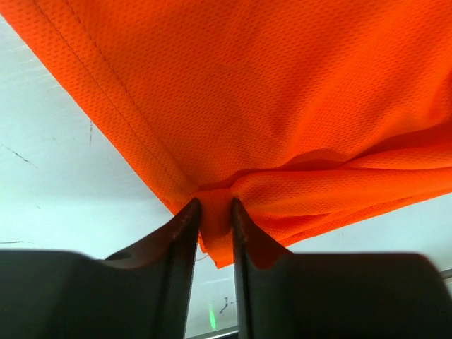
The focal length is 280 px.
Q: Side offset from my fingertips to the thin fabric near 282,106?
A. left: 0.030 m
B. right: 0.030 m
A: B
